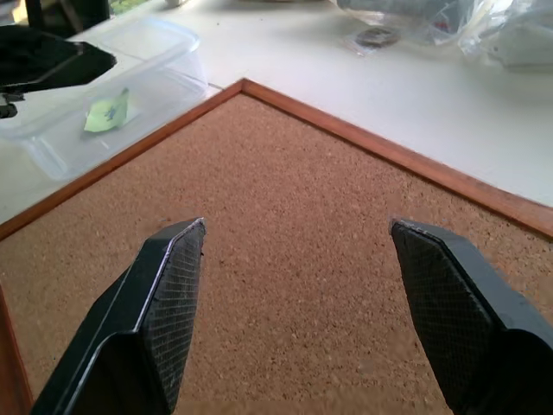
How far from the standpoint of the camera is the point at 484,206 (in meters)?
0.207

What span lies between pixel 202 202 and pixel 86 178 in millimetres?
122

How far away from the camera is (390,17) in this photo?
0.339 metres

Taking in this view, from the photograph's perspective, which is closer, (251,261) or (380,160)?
(251,261)

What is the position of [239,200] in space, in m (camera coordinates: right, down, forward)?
(-0.024, -0.005, 0.253)

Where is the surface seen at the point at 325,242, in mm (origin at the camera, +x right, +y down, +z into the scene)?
(33, 22, 214)

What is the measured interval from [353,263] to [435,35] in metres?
0.254

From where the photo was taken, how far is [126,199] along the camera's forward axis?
0.279 metres

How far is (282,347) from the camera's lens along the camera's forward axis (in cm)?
17.6

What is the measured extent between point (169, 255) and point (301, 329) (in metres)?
0.126

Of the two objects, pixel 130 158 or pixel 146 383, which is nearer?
pixel 146 383

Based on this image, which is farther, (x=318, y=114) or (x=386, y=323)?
(x=318, y=114)

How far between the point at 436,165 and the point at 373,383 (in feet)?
0.500

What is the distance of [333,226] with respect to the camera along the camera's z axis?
0.221 metres

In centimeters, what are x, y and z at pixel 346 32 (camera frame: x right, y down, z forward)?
(8.9, -21.1, 40.7)

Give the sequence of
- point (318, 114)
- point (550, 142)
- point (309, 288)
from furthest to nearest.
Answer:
point (318, 114)
point (550, 142)
point (309, 288)

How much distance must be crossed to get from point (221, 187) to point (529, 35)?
257 millimetres

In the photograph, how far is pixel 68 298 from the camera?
0.222 meters

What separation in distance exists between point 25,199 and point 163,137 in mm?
132

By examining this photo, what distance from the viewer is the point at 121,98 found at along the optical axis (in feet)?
1.220

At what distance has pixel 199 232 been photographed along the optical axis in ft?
0.326

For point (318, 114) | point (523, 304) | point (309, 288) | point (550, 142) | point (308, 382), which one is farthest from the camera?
point (318, 114)

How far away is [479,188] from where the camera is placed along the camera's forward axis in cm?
21.5
